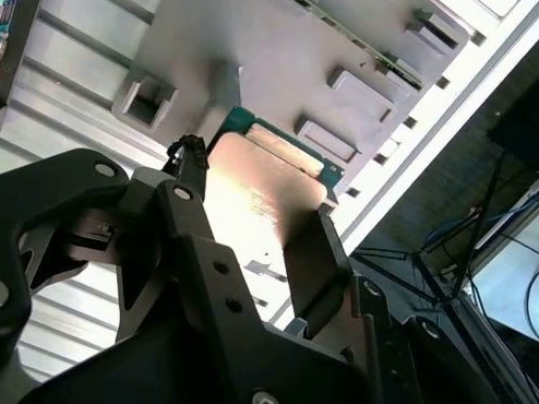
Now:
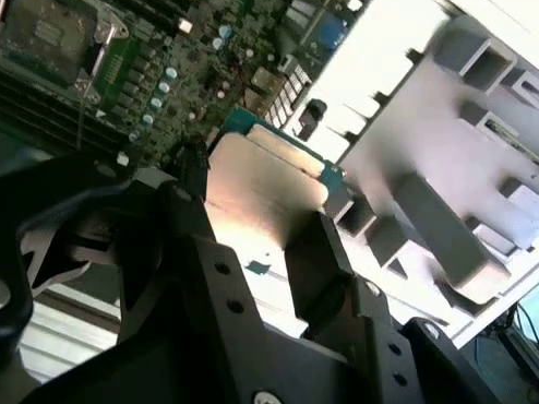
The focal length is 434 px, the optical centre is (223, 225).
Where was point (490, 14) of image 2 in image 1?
out of view
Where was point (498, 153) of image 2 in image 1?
[315, 34]
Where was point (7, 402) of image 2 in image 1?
on the gripper
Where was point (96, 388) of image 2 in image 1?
on the gripper
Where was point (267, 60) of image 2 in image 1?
out of view
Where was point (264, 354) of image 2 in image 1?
on the gripper
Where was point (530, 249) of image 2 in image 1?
[381, 160]
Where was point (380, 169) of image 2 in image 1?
[185, 56]
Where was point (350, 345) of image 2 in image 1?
on the gripper
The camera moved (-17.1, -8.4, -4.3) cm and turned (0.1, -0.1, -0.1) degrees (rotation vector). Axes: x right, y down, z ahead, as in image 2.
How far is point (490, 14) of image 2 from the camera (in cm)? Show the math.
In image 1: out of view, so can't triangulate
Depth ~ 32.5 cm
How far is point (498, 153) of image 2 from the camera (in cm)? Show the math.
In image 1: (315, 34)
Lens distortion: small
Corrected for the turn = (315, 34) rotated by (-0.1, 0.1, 0.1) degrees = (316, 35)
Shift in x = 316 - 498 = -182 px
Pixels from centre = 316 - 223 = 93 px
Depth = (focal length * move right - pixels from centre * move ahead) / shift = (434 * (-17.1) - 93 * (-4.3)) / (-182) = (-7421.4 - (-399.9)) / (-182) = -7021.5 / (-182) = 38.6 cm
